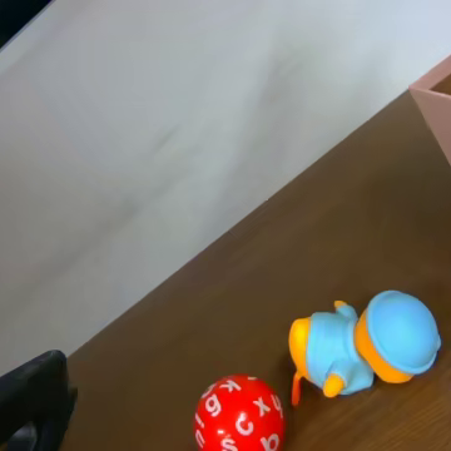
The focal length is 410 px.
In this image, the blue-orange duck toy at (347, 346) sits on the gripper's right.
In this image, the red ball at (238, 412) sits on the gripper's left.
The gripper's remaining advance to be level with the red ball at (238, 412) is 11.4 cm.
For the fingertips to be even with the blue-orange duck toy at (347, 346), the arm must advance 14.2 cm.
For the fingers to point right at the red ball at (238, 412), the wrist-cam view says move down.
